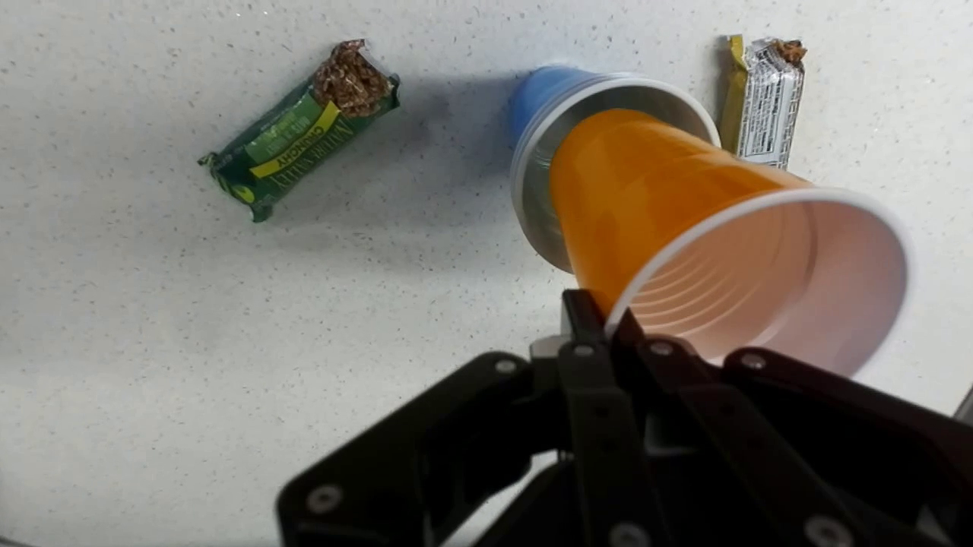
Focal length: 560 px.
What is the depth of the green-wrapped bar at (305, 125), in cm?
34.4
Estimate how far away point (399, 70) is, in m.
0.33
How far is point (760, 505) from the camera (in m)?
0.08
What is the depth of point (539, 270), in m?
0.41
